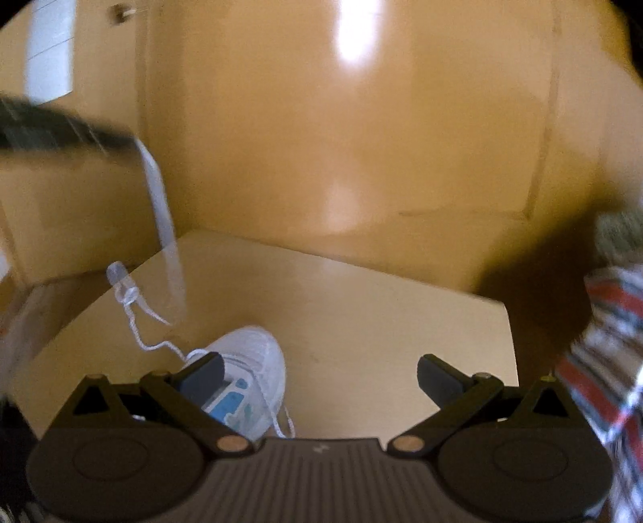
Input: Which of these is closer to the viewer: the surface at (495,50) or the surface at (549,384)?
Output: The surface at (549,384)
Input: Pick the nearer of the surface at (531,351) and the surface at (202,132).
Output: The surface at (202,132)
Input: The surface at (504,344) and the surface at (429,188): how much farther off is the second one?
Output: 16.6 centimetres
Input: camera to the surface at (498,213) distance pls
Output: 62.5 centimetres
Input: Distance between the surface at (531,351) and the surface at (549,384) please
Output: 80.6 centimetres
